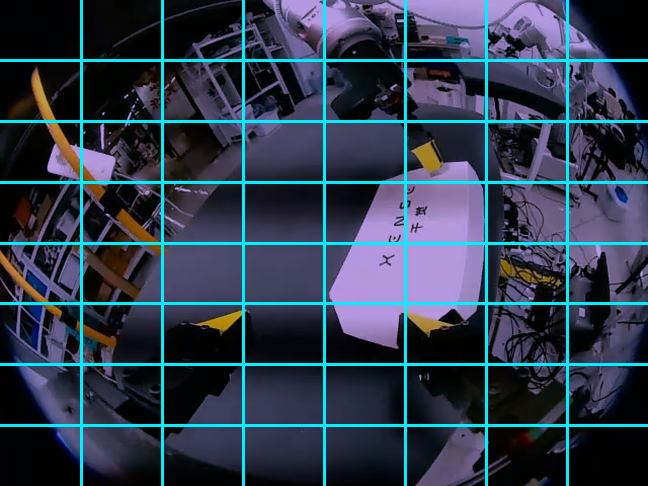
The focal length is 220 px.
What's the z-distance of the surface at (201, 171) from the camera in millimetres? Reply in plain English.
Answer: Roughly 2831 mm from the viewpoint.
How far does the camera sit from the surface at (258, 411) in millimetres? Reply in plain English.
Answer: The surface at (258, 411) sits about 196 mm away.
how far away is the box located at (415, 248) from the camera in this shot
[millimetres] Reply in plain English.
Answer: Roughly 188 mm from the viewpoint.
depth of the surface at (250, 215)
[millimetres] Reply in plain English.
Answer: I'd estimate 427 mm.
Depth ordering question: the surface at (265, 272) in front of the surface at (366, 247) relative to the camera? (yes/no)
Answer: no
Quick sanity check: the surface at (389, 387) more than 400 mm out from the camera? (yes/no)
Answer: no
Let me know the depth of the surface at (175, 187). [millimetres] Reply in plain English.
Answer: It's roughly 2980 mm from the lens.
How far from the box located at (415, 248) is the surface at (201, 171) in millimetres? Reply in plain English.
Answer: Roughly 3484 mm.
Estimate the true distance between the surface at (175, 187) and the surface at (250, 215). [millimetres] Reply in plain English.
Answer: About 3629 mm, straight-line.
